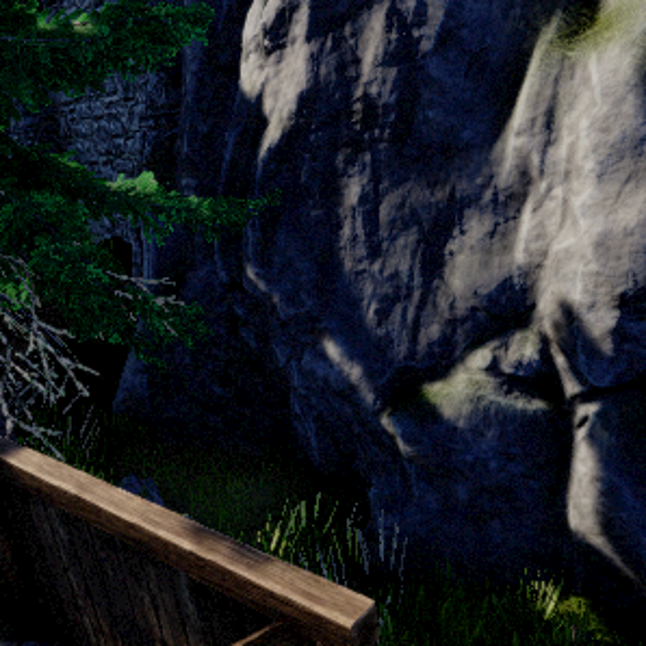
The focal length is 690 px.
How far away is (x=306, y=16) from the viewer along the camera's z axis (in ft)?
26.2

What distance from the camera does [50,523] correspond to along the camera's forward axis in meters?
3.85

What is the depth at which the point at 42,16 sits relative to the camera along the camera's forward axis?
5991mm

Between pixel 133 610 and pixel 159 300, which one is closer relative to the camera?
pixel 133 610

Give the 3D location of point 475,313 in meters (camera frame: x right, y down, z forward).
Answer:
(1.47, -0.06, 7.10)

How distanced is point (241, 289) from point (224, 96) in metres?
2.97

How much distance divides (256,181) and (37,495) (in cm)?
517

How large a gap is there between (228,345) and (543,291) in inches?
176

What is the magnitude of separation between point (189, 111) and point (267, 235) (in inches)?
125

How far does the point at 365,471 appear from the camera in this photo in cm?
768

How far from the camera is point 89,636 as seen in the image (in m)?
4.10

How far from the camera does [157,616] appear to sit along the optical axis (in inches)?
134

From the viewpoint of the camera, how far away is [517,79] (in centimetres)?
732

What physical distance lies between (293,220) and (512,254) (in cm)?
236

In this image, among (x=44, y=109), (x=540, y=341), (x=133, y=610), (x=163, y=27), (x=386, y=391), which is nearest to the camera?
(x=133, y=610)

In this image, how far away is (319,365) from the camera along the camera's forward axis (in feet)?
25.4

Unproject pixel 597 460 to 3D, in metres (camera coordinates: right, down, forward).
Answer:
(2.41, 1.26, 6.37)

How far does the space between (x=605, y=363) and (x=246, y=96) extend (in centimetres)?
500

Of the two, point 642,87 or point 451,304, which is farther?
point 451,304

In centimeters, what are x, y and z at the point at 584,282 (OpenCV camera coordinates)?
(229, -32, 652)

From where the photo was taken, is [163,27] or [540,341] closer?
[163,27]

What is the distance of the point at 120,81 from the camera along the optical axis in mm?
14417

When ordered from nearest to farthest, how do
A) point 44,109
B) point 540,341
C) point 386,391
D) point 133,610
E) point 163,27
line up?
point 133,610, point 163,27, point 540,341, point 386,391, point 44,109
